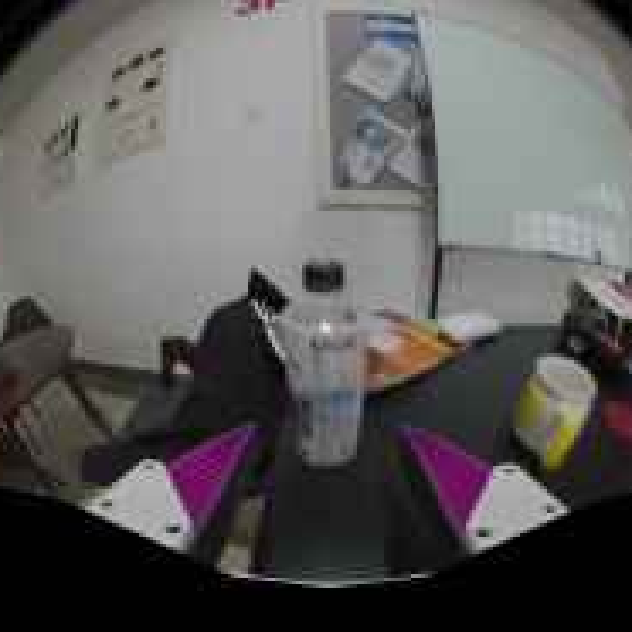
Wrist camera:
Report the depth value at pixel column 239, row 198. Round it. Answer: 120 cm.
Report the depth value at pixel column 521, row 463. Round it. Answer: 23 cm.
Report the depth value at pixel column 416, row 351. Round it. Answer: 45 cm.
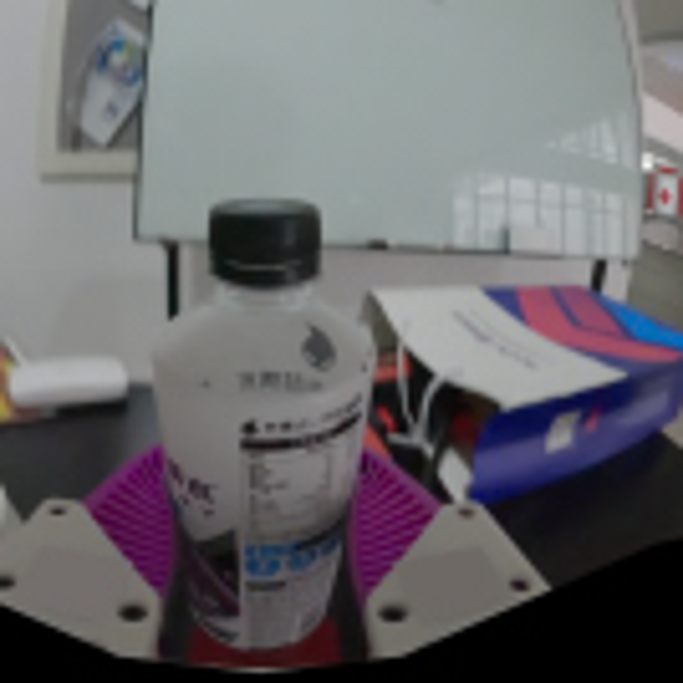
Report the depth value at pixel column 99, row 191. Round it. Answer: 100 cm.
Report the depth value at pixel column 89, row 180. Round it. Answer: 98 cm.
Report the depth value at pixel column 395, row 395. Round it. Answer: 44 cm.
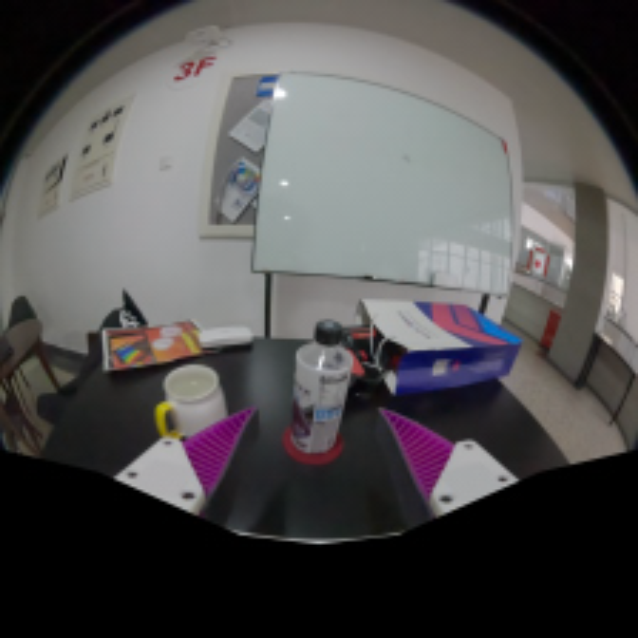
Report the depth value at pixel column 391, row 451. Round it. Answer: 12 cm.
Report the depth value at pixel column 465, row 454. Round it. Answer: 9 cm.
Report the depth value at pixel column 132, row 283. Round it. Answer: 121 cm.
